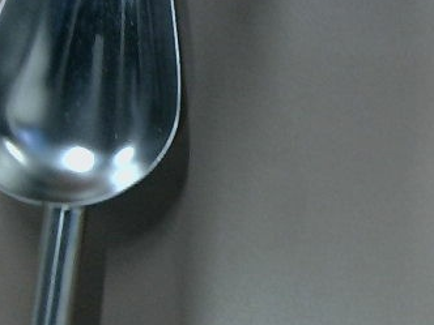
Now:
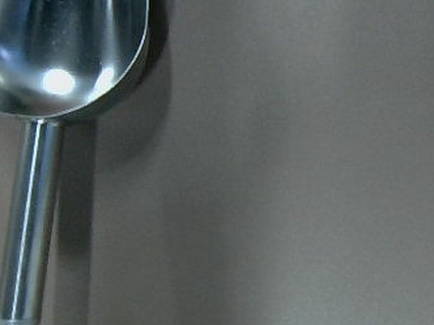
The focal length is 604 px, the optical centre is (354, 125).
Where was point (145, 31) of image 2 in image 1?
[174, 116]
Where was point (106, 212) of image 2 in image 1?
[117, 288]
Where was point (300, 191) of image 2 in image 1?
[313, 267]
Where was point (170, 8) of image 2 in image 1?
[189, 83]
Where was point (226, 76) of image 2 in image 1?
[244, 153]
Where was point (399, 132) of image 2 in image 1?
[409, 211]
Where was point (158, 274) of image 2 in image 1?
out of view
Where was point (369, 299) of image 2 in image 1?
out of view
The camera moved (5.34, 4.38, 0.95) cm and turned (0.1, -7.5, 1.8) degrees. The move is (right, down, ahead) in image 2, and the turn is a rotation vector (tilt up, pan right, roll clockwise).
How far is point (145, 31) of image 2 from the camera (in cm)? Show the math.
Match in image 1: (174, 116)
Lens distortion: small
With the camera's turn undone = (174, 116) rotated by (-0.1, 7.5, -1.8) degrees = (257, 122)
Disparity in x = 257 − 145 = 112 px
Pixels from centre = 257 − 354 = -97 px
Depth = (focal length × move right − pixels from centre × move ahead) / disparity = (604 × 5.34 − (-97) × 0.95) / 112 = (3225.36 − (-92.15)) / 112 = 3317.51 / 112 = 29.6 cm
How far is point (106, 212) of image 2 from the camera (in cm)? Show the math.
Match in image 1: (117, 288)
Lens distortion: small
With the camera's turn undone = (117, 288) rotated by (-0.1, 7.5, -1.8) degrees = (209, 288)
Disparity in x = 209 − 106 = 103 px
Pixels from centre = 209 − 354 = -145 px
Depth = (focal length × move right − pixels from centre × move ahead) / disparity = (604 × 5.34 − (-145) × 0.95) / 103 = (3225.36 − (-137.75)) / 103 = 3363.11 / 103 = 32.7 cm
